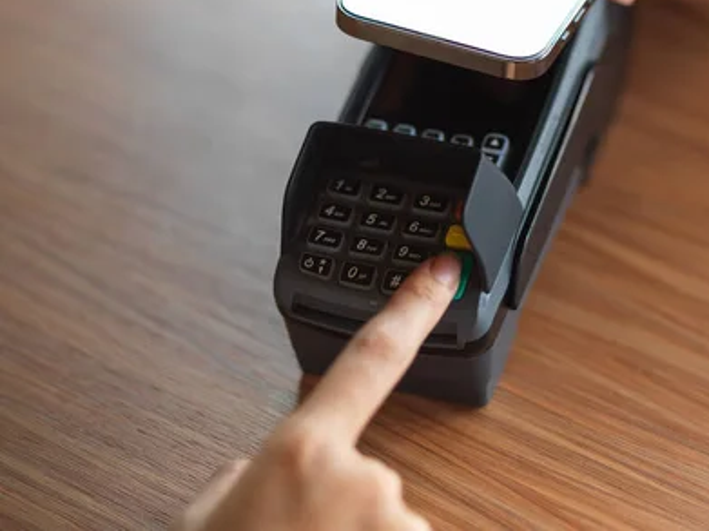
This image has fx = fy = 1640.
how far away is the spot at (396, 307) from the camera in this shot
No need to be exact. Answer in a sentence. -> I'd estimate 53 centimetres.
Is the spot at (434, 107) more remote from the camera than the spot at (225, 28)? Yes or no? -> No.
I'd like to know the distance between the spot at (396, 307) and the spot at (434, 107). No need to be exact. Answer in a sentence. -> It's about 9 centimetres.
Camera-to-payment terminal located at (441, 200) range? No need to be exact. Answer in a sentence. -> The camera is 56 centimetres from the payment terminal located at (441, 200).
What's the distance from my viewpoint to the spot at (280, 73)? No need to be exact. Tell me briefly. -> Around 71 centimetres.
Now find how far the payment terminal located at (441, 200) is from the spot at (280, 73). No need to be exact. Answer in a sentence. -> I'd say 17 centimetres.
